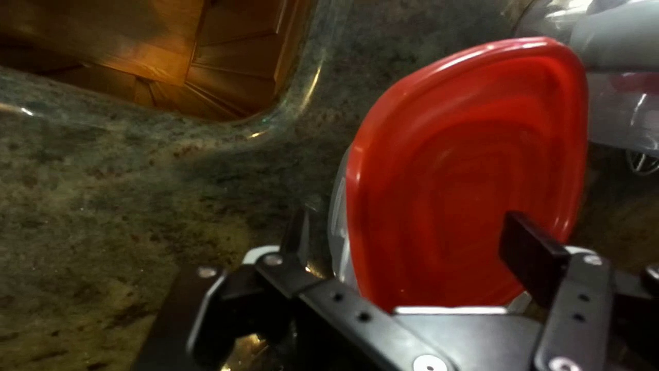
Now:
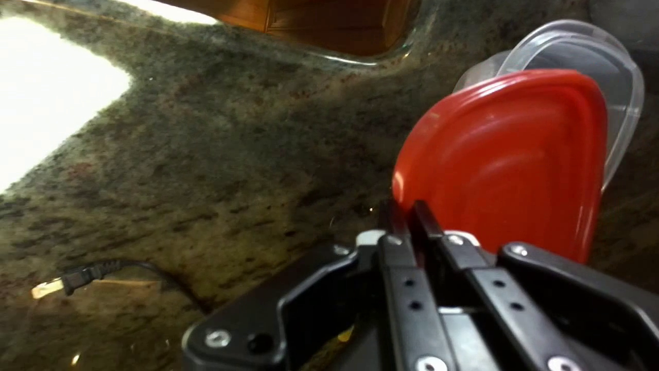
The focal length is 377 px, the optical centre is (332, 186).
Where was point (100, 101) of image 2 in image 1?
out of view
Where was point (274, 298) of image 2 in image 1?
on the gripper
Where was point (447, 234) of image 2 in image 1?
moved
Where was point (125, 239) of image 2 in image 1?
out of view
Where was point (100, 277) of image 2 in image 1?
out of view
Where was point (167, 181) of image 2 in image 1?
out of view
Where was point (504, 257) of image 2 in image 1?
on the gripper
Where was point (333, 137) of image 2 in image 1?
[165, 231]
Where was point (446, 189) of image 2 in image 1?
moved
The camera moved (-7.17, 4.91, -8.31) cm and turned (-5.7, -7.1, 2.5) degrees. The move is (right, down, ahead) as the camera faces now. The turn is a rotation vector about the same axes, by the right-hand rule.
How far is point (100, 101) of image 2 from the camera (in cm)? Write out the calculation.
In image 1: out of view, so can't triangulate
Estimated depth ~ 25.2 cm
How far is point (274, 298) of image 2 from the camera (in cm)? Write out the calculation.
In image 1: it moves with the camera, so can't triangulate
Estimated depth ~ 9.7 cm
